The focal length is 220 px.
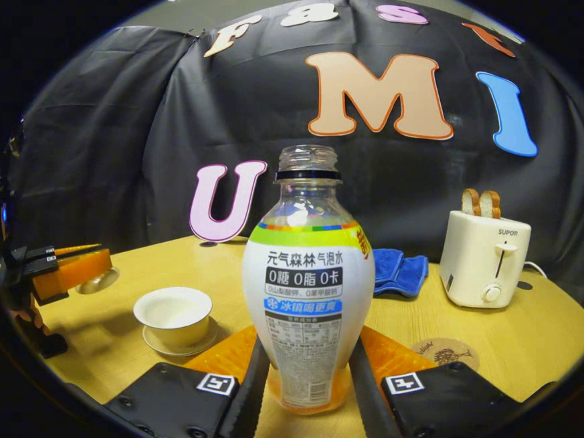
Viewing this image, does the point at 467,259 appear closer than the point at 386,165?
Yes

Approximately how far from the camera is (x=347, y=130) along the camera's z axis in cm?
50.5

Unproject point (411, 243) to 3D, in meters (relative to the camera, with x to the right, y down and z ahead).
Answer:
(0.326, 0.074, 0.525)

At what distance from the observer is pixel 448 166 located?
43.1 cm

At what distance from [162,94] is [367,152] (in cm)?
96.4

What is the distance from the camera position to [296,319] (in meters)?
0.072

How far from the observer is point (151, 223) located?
0.827 metres

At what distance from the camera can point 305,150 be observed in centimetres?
9.1

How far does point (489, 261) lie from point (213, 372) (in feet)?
1.258

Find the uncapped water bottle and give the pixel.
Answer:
(307, 285)

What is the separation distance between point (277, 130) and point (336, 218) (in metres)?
0.629

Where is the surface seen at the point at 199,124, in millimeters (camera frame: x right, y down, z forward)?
(-389, -444, 752)

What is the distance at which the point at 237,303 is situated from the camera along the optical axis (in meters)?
0.324

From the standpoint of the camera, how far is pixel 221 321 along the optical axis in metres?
0.267

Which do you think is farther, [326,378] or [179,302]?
[179,302]

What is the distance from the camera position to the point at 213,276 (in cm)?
43.1

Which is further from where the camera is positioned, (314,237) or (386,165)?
(386,165)
